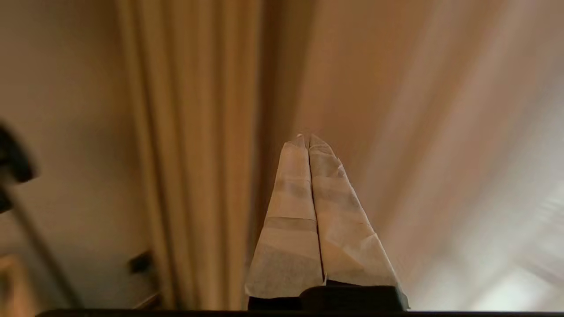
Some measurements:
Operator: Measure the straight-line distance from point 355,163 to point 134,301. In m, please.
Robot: About 1.203 m apart.
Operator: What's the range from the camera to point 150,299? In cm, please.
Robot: About 129.2 cm from the camera.
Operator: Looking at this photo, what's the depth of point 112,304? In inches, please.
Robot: The camera is 45.0 in from point 112,304.
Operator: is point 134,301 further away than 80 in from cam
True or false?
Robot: false
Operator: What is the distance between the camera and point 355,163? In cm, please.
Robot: The camera is 52.4 cm from point 355,163.
